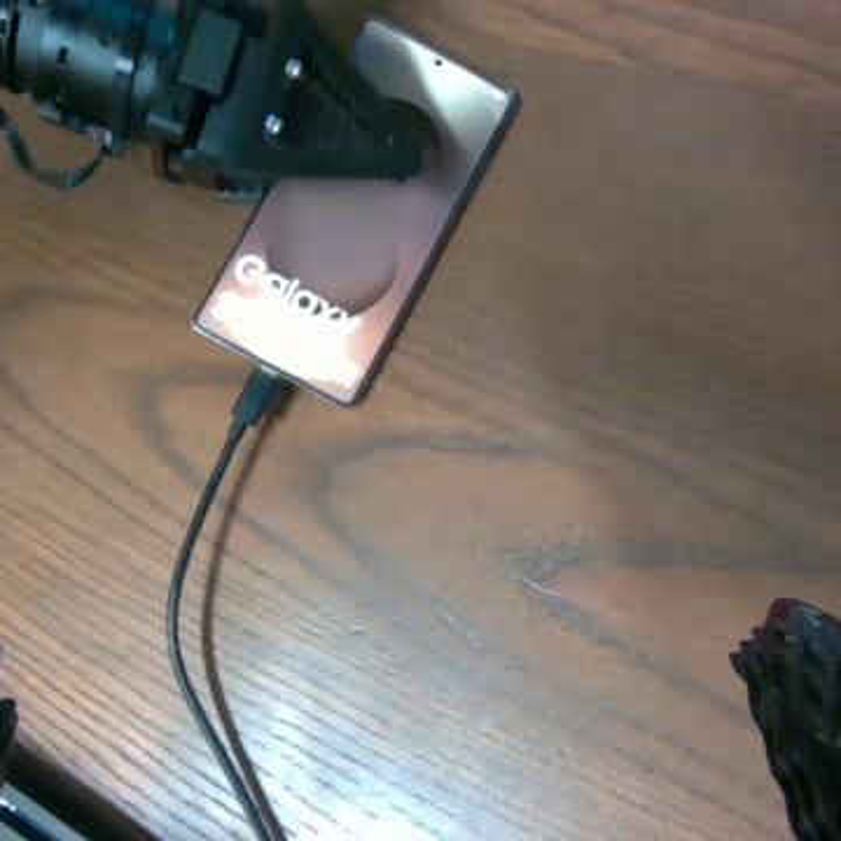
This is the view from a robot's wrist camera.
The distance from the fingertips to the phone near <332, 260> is 26 cm.
